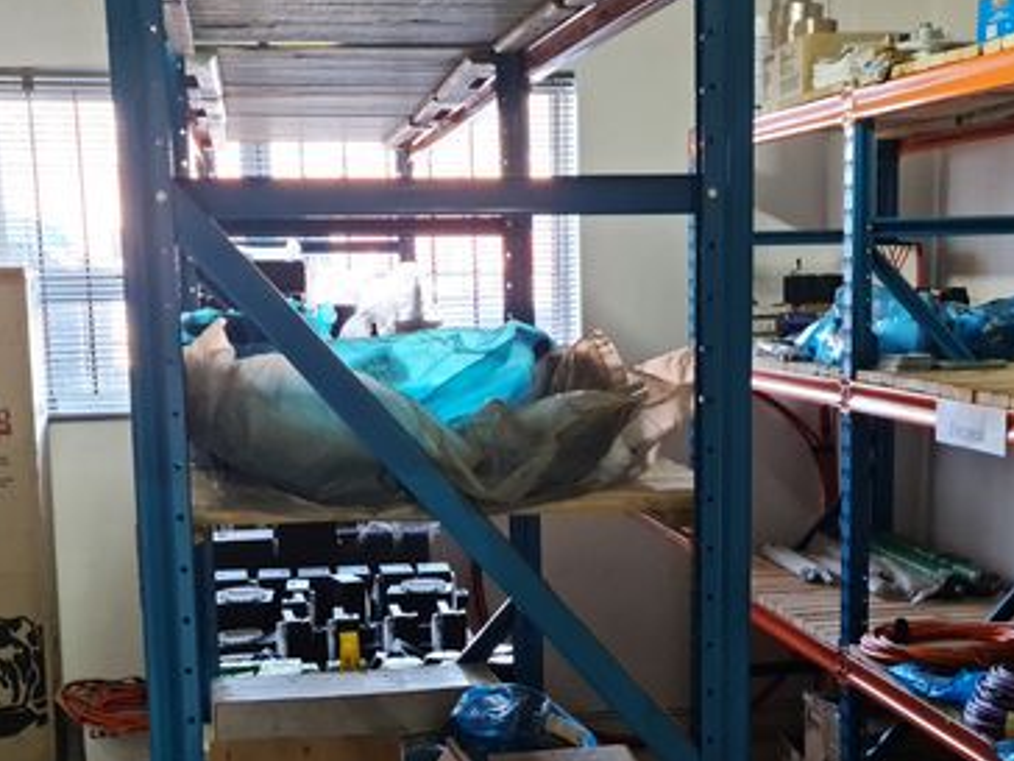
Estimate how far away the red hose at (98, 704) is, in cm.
483.5
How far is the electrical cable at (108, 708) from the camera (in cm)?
483.5
